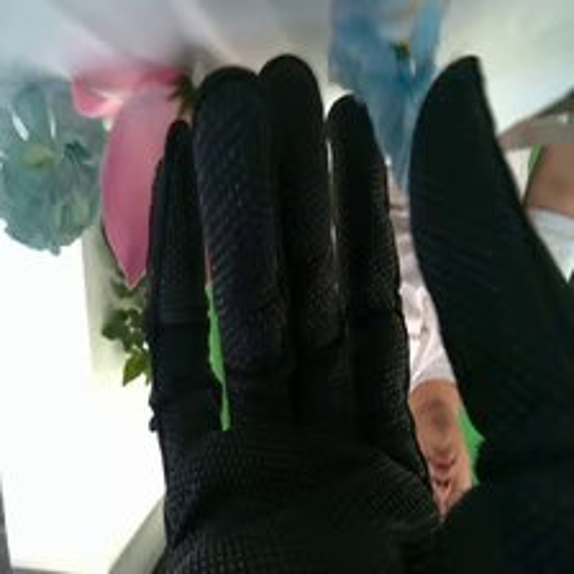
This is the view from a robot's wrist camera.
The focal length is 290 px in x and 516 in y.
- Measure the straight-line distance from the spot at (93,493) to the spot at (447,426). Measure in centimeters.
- Roughly 281.4 cm.
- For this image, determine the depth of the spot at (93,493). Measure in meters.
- Around 2.459 m.
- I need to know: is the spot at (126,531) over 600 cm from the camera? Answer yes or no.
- no
